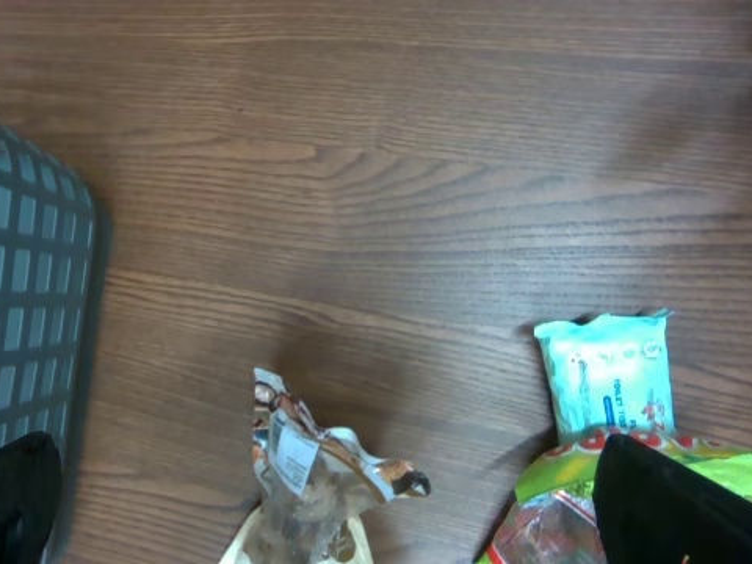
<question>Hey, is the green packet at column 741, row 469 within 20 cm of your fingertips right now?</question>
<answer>No</answer>
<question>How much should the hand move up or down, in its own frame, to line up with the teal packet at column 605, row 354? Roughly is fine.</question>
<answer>For the arm to point straight at the teal packet at column 605, row 354, its up/down shift in gripper coordinates is 4 in down.</answer>
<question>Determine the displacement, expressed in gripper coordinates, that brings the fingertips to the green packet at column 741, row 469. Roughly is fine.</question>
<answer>You'd move 9 in to the right, 5 in down and 5 in forward.</answer>
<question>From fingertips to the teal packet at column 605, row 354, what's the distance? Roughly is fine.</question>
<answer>The gap is 12 in.</answer>
